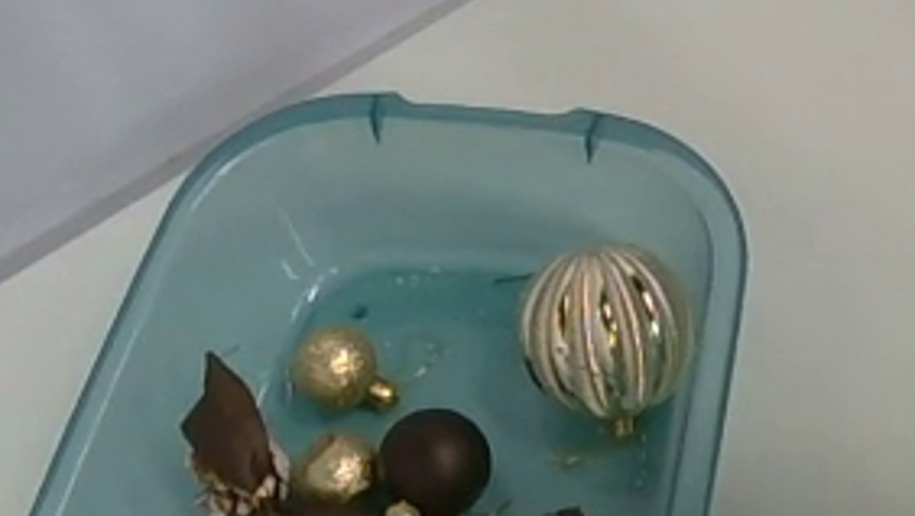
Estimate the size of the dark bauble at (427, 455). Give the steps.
Real size ~ 4.6 cm
Endpoints: (396, 424), (474, 502)
Apparent size = sqrt((474 - 396)**2 + (502 - 424)**2) = 110 px
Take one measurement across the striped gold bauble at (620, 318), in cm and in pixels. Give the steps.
Real size ~ 7.1 cm
Endpoints: (548, 391), (669, 269)
Apparent size = sqrt((669 - 548)**2 + (391 - 269)**2) = 172 px
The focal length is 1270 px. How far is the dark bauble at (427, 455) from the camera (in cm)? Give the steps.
Distance from the camera = focal length * real size / apparent size = 1270 * 4.6 / 110 = 53.1 cm
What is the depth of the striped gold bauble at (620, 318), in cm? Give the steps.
Distance from the camera = focal length * real size / apparent size = 1270 * 7.1 / 172 = 52.4 cm
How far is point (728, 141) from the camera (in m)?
0.637
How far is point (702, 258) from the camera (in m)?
0.519
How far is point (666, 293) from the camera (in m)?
0.521
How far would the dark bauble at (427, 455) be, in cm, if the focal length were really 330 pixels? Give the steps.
Distance from the camera = focal length * real size / apparent size = 330 * 4.6 / 110 = 13.8 cm
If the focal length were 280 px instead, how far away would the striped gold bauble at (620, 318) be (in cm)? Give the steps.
Distance from the camera = focal length * real size / apparent size = 280 * 7.1 / 172 = 11.6 cm
